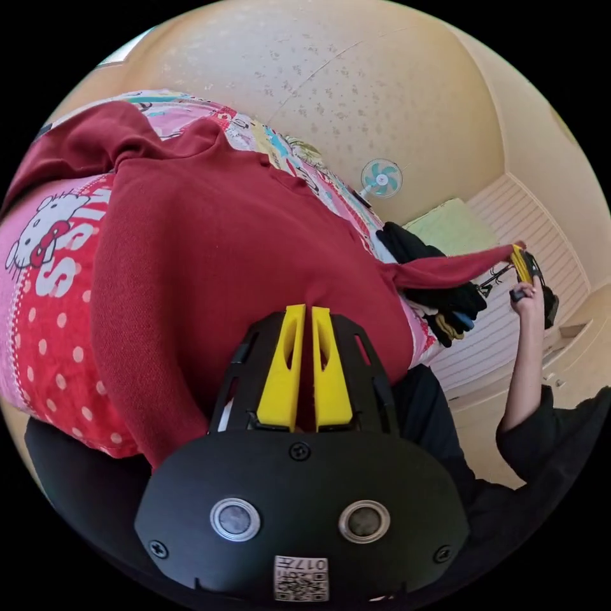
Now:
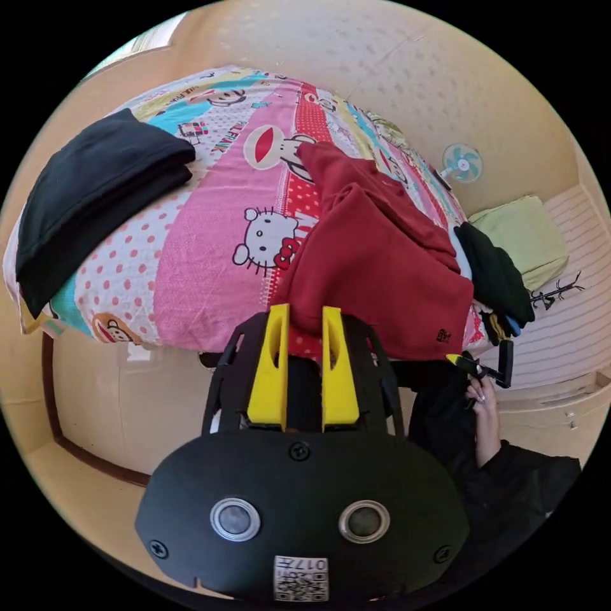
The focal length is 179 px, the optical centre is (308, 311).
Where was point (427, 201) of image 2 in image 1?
[343, 208]
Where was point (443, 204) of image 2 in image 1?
[363, 216]
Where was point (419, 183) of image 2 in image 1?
[334, 194]
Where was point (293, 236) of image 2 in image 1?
[71, 218]
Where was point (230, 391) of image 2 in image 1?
on the gripper
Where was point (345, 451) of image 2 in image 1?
on the gripper
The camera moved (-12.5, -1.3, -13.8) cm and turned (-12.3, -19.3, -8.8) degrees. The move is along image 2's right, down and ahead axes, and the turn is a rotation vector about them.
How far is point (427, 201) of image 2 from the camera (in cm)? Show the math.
Match in image 1: (343, 208)
Lens distortion: too large to triangulate
Depth by eye ≈ 62.9 cm
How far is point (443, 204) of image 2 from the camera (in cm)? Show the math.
Match in image 1: (363, 216)
Lens distortion: too large to triangulate
Depth by eye ≈ 79.5 cm
